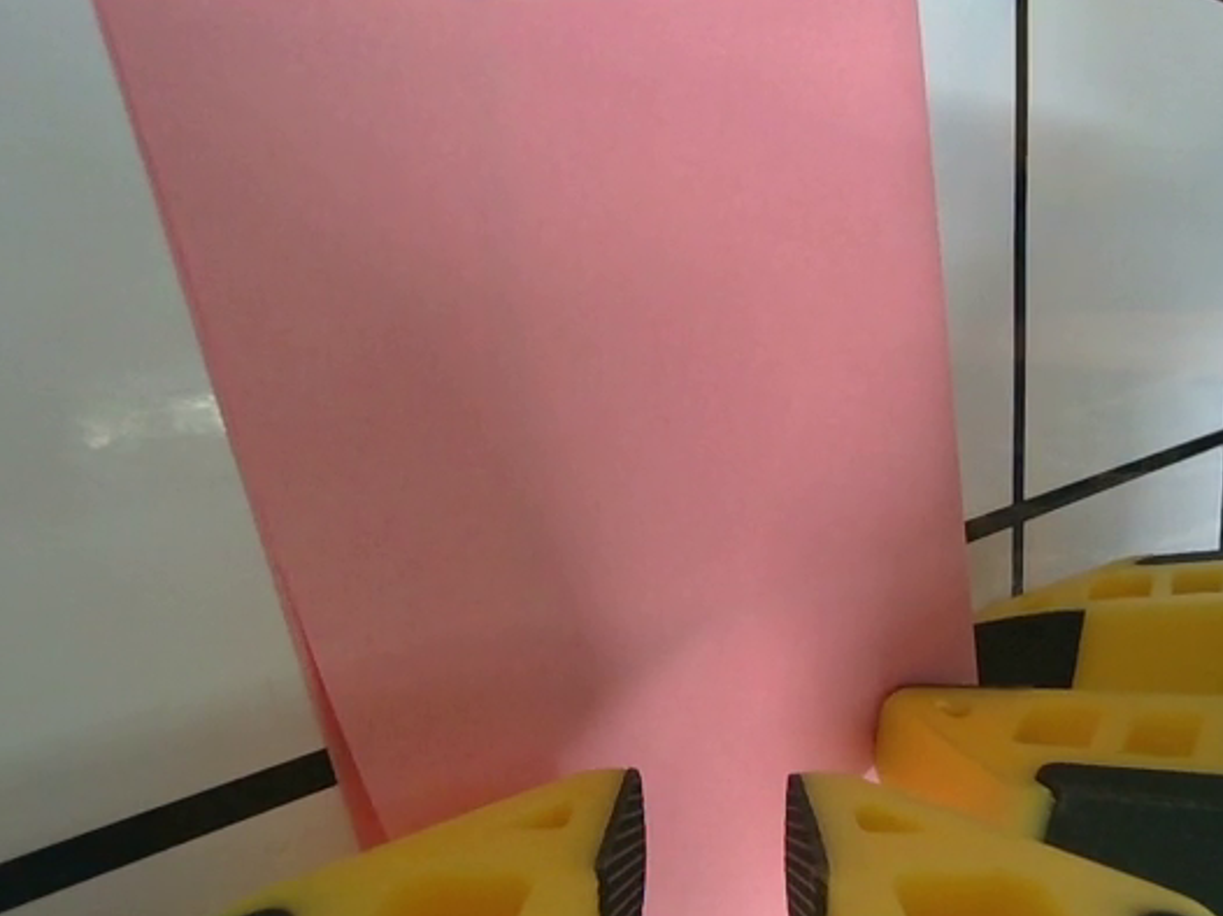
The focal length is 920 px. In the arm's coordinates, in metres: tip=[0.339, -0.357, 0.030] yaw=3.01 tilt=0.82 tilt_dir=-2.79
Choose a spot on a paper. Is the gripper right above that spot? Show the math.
Paper: pixel (559, 275)
Where the gripper would land: (604, 756)
Offset right in the picture ≈ -0.006 m
Offset up in the picture ≈ 0.055 m
Picture right, in the arm's axes = (cos(yaw), sin(yaw)) = (cos(3.01), sin(3.01)) = (-0.991, 0.131)
Picture up, in the arm's axes = (-sin(yaw), cos(yaw)) = (-0.131, -0.991)
Move = offset right · picture right + offset up · picture up = -0.006 · (-0.991, 0.131) + 0.055 · (-0.131, -0.991) = (-0.001, -0.055) m
Goal = tip + move = (0.339, -0.357) + (-0.001, -0.055) = (0.338, -0.412) m
Distance to move = √((-0.001)² + (-0.055)²) = 0.055 m
Lined up (within 0.02 m)? 0.055 ≥ 0.02, so no
